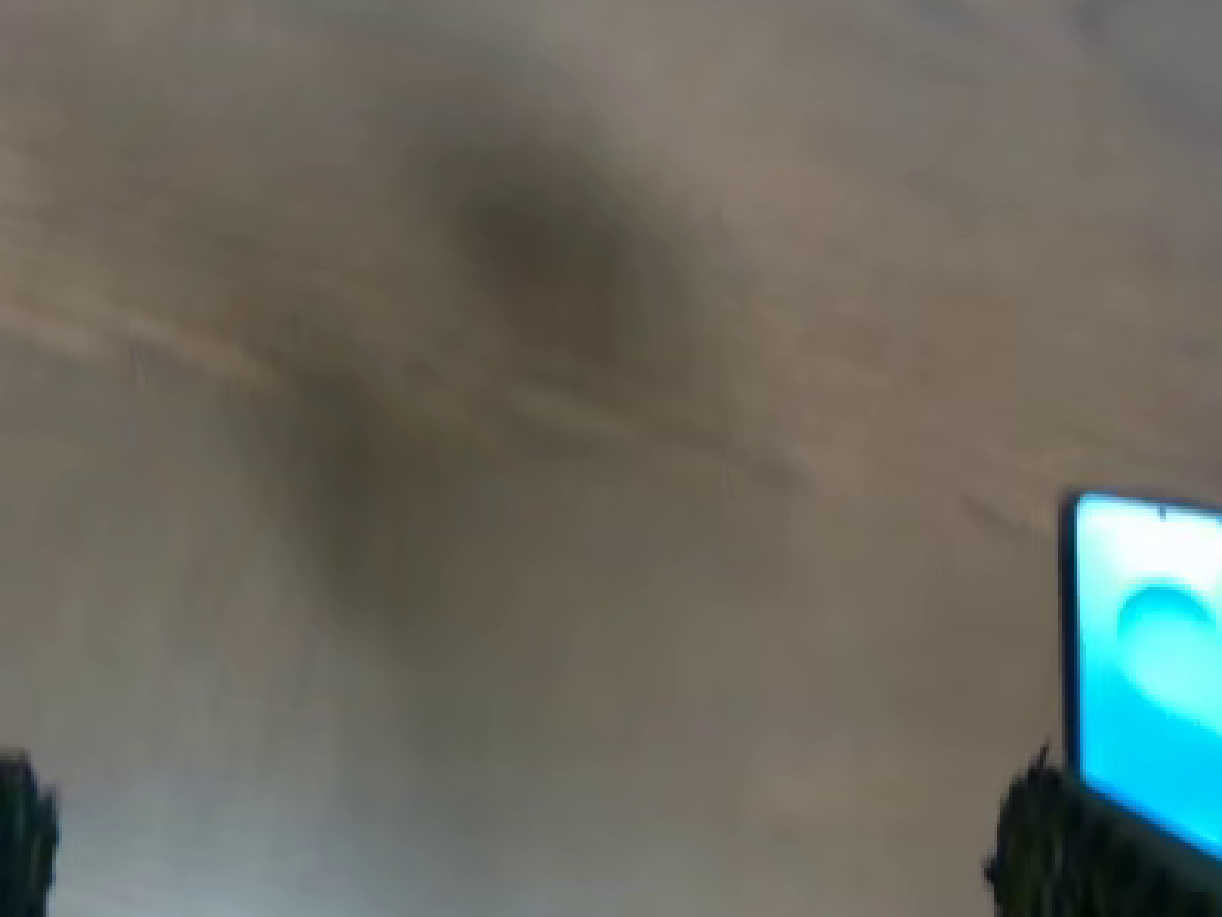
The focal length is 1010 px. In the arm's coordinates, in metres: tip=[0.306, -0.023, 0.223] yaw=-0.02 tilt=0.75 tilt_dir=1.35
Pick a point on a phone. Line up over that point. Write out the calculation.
Phone: at (1158, 563)
Spot straight below the gripper: (393, 761)
Offset right in the image ≈ 0.277 m
Offset up in the image ≈ 0.071 m
Image right, in the arm's axes = (cos(yaw), sin(yaw)) = (cos(-0.02), sin(-0.02)) = (1.000, -0.020)
Image up, in the arm's axes = (-sin(yaw), cos(yaw)) = (0.020, 1.000)
Move = offset right × image right + offset up × image up = 0.277 × (1.000, -0.020) + 0.071 × (0.020, 1.000) = (0.278, 0.065) m
Target = tip + move = (0.306, -0.023) + (0.278, 0.065) = (0.584, 0.042) m
Distance to move = √(0.278² + 0.065²) = 0.285 m
Already lined up (within 0.02 m)? 0.285 ≥ 0.02, so no
